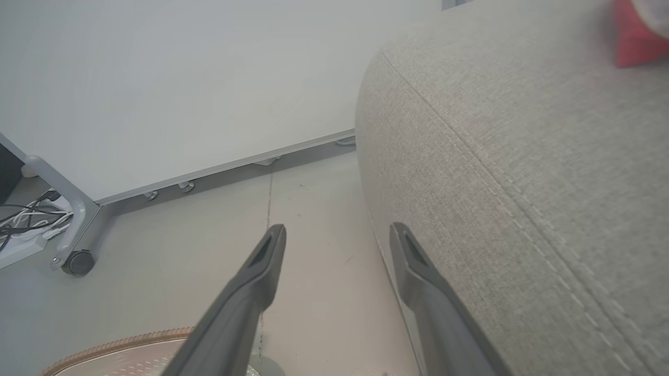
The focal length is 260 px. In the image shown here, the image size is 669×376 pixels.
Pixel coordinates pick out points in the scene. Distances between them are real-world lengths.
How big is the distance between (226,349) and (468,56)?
200mm

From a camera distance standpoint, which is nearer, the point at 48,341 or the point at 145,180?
the point at 48,341

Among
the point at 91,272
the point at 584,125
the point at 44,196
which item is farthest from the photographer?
the point at 44,196

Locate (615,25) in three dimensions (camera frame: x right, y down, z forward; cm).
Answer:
(15.0, -8.6, 12.8)

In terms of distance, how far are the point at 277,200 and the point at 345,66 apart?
32.5cm

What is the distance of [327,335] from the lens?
1.220ft

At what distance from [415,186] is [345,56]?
44.6cm

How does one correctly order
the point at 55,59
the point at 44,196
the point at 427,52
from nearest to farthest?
the point at 427,52, the point at 55,59, the point at 44,196

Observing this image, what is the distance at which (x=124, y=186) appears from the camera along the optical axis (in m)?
0.627

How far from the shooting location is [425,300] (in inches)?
2.97

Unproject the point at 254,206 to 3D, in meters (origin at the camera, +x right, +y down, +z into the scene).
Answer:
(-0.184, 0.045, 0.597)

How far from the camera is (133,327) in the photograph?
0.446 m

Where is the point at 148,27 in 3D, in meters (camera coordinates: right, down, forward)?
(-0.313, -0.268, 0.424)

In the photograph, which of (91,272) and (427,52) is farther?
(91,272)

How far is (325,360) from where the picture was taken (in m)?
0.350

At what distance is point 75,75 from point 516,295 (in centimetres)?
68.3

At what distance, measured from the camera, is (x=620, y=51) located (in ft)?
0.360

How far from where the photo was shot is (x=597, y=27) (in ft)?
0.433

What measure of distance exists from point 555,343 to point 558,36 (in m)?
0.158

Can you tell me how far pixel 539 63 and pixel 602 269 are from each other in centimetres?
10.9

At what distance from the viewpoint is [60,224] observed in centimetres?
72.2

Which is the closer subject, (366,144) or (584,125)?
(584,125)

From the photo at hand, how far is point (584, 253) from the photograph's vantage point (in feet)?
0.265
